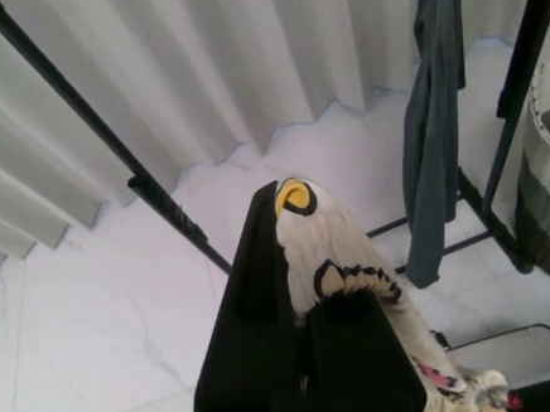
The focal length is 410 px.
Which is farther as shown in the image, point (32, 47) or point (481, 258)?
point (481, 258)

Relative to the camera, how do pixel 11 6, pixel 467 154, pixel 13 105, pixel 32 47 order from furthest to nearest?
1. pixel 467 154
2. pixel 13 105
3. pixel 11 6
4. pixel 32 47

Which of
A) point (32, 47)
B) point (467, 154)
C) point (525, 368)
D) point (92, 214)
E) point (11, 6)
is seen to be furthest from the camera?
point (92, 214)

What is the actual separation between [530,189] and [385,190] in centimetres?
47.2

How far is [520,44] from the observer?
0.736 meters

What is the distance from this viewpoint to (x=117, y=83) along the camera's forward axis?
4.220ft

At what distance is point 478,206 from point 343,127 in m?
0.552

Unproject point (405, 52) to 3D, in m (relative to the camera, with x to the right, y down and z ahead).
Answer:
(0.441, -0.521, 1.412)

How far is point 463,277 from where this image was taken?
3.926 ft

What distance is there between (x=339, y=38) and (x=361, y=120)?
34.0 cm

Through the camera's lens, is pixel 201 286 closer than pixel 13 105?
No

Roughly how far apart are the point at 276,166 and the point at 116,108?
2.006ft

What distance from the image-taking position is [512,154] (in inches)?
52.50

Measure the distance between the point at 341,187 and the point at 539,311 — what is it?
666 mm

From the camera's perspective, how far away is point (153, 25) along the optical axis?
1140 mm

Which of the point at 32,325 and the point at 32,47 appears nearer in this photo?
the point at 32,47

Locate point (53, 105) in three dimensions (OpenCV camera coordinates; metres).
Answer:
(-0.695, -0.317, 1.240)

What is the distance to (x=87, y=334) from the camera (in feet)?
4.702

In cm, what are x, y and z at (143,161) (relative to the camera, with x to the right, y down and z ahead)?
(-49.0, -16.3, 149.8)

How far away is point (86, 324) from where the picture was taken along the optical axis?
4.775ft

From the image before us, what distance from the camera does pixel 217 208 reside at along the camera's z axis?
1.556 meters

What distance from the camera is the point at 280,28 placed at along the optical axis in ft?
4.131

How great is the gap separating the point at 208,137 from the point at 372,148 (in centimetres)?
60.4
